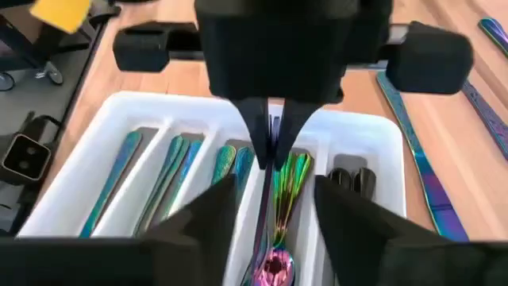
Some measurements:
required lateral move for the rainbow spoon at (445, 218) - Right.
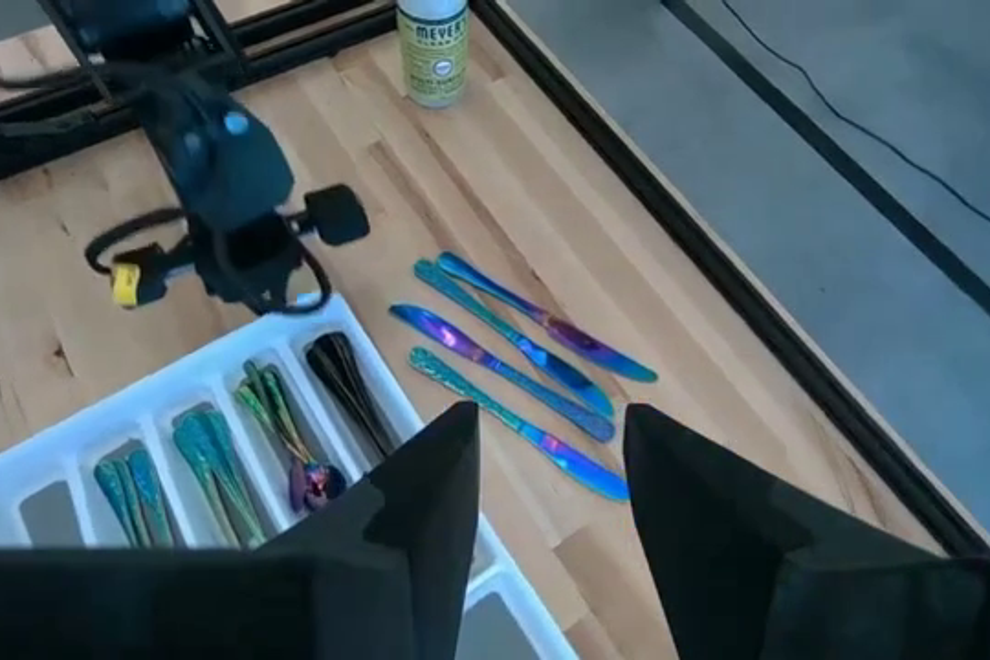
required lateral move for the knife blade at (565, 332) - Right.
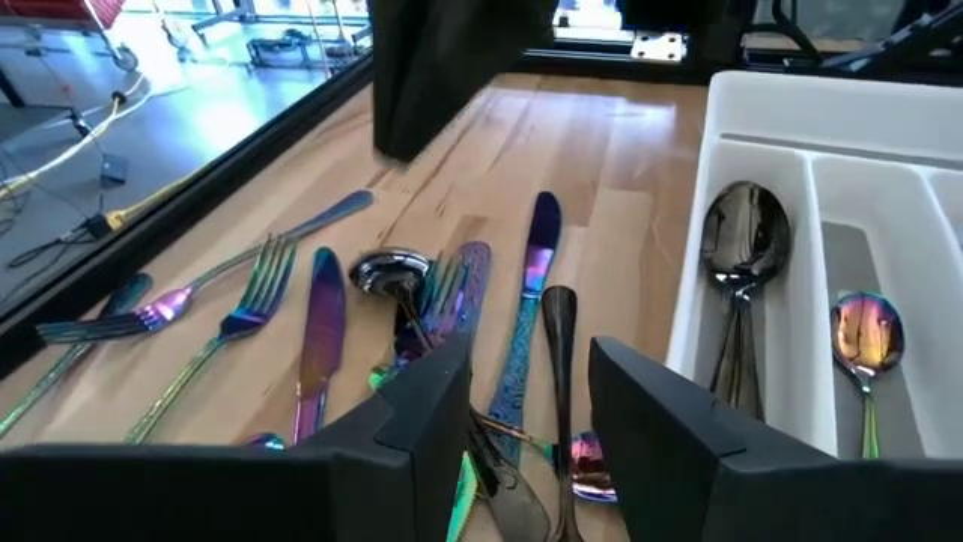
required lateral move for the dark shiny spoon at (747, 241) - Right.
